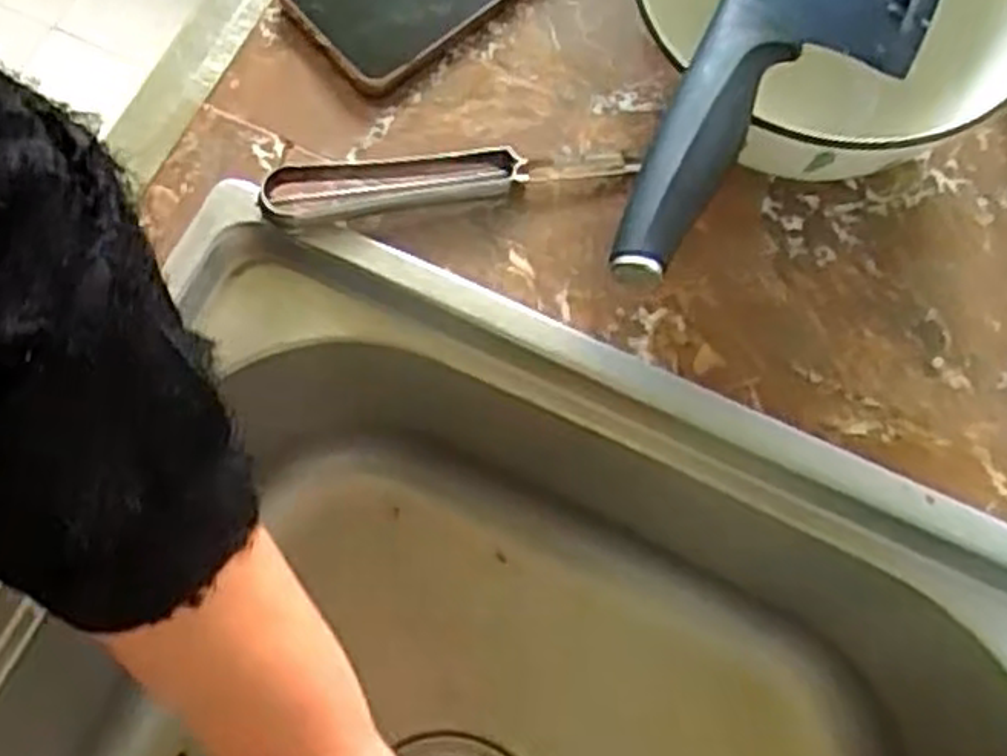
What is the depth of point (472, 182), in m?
0.427
